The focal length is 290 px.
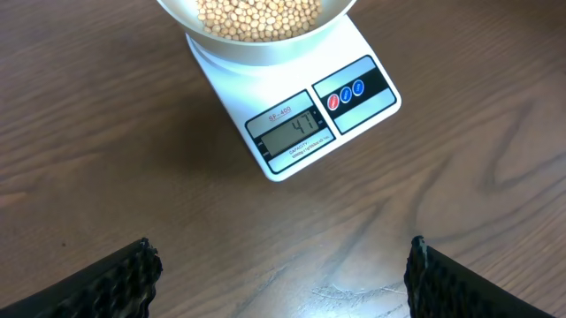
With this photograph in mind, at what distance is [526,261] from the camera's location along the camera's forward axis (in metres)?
0.274

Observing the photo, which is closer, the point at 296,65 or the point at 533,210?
the point at 296,65

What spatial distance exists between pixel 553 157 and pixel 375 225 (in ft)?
0.671

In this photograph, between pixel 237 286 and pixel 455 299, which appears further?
pixel 237 286

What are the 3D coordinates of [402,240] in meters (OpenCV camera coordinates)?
(0.111, 0.077, 0.272)

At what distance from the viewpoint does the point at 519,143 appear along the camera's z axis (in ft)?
0.974

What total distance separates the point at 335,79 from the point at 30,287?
32.9 centimetres

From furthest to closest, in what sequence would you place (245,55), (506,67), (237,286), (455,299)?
(506,67), (237,286), (245,55), (455,299)

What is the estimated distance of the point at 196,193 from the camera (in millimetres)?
270

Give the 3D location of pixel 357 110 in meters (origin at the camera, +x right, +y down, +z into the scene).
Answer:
(0.070, -0.047, 0.277)

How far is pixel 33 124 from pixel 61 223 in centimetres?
10.1

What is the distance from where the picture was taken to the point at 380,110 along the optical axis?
0.280 m

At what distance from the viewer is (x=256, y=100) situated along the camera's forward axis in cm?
26.6

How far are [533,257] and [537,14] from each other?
27.3 centimetres

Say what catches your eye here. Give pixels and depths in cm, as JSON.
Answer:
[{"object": "display", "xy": [296, 130], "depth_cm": 26.8}]

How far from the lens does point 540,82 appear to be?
1.024ft

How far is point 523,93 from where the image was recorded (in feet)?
1.012

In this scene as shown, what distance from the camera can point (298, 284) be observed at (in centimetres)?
25.9
